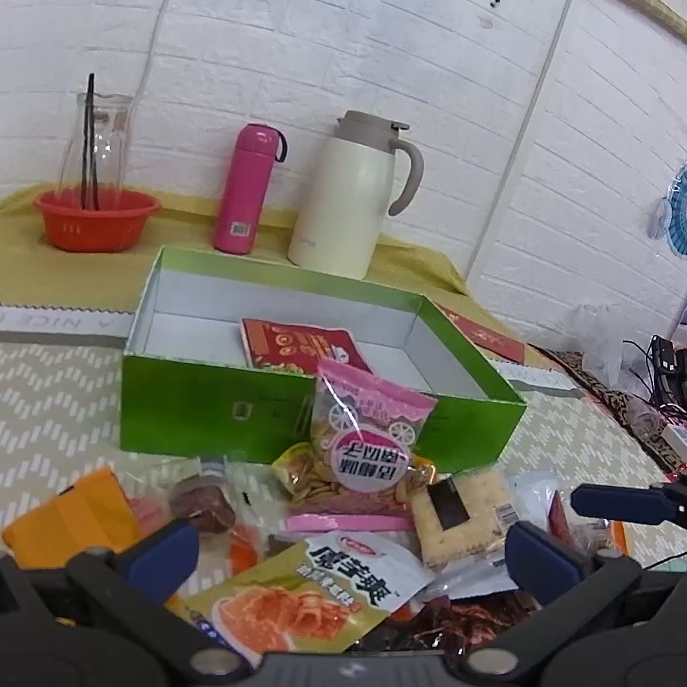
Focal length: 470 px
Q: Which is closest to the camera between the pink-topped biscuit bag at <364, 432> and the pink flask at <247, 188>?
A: Should be the pink-topped biscuit bag.
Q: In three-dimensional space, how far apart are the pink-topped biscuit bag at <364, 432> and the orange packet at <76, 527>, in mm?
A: It's about 160 mm.
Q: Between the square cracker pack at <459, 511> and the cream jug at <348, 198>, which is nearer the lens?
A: Going with the square cracker pack.
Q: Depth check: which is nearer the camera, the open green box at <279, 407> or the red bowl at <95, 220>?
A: The open green box is closer to the camera.
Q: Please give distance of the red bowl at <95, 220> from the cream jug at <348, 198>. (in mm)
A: Somewhere around 358 mm.
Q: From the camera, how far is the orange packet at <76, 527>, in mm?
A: Close to 184 mm.
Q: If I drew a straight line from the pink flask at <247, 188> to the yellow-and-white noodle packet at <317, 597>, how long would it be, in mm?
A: Somewhere around 601 mm.
